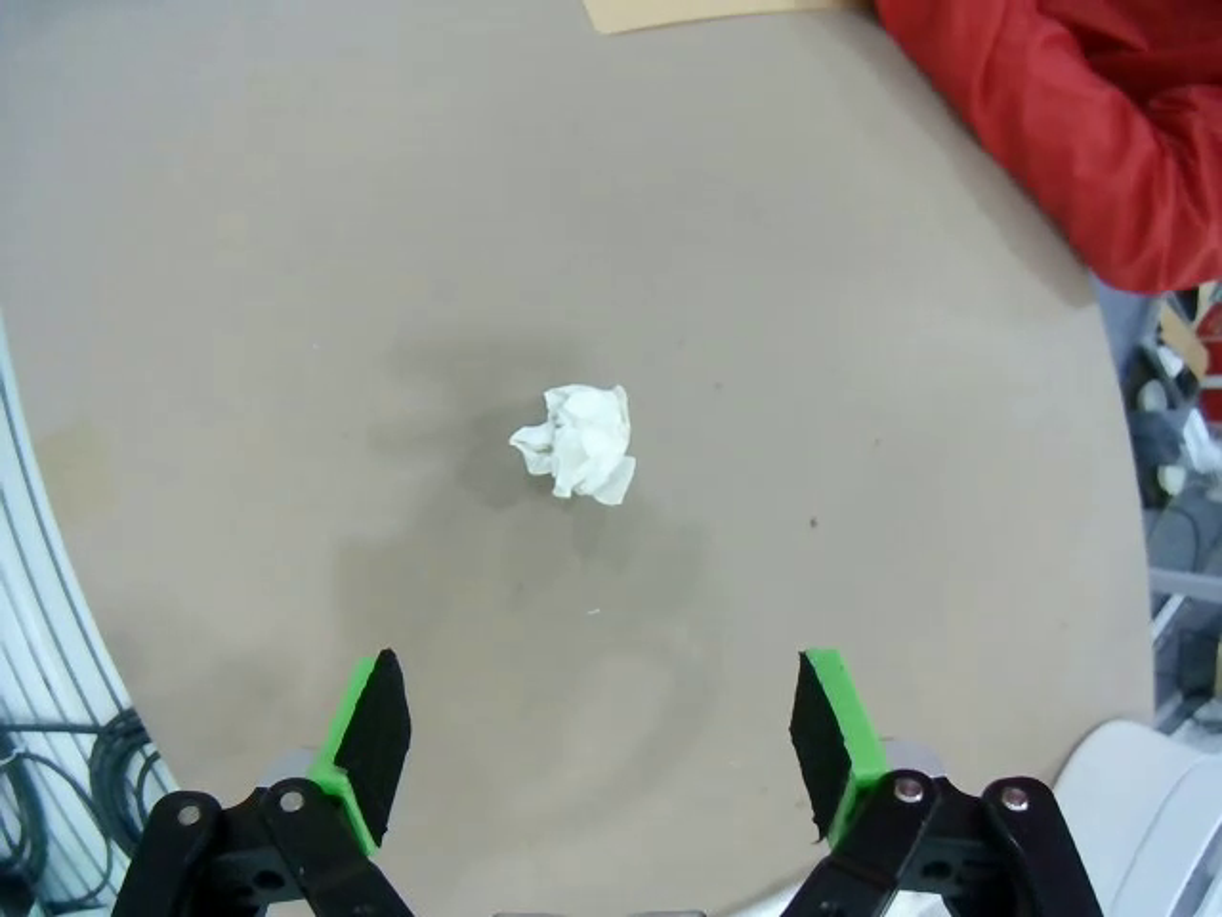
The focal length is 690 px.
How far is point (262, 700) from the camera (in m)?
0.279
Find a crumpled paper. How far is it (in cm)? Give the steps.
Position in the image: (573, 440)
Edges: (510, 445), (629, 445)
Size in the image = 629 − 510 = 119 px
True size ≈ 5.0 cm
Depth = focal length × true size ÷ size in the image = 690 × 5.0 ÷ 119 = 29.0 cm
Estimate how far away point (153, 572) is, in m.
0.266
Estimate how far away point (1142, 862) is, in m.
0.277
